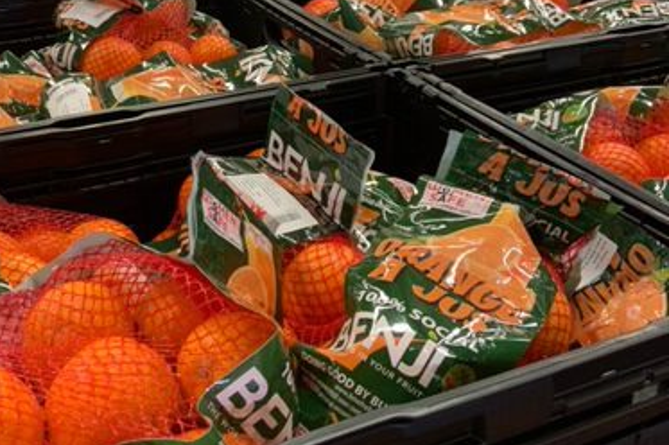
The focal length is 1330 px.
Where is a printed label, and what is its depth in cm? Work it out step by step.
Position in the image: (273, 203)
Edge pixels: (234, 176), (307, 228)
Size in the image = sqrt((307 - 234)**2 + (228 - 176)**2) = 90 px
Physical size ~ 5.8 cm
Depth = focal length * physical size / size in the image = 1330 * 5.8 / 90 = 85.7 cm
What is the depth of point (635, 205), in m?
0.85
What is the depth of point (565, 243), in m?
0.87
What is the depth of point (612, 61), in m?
1.10
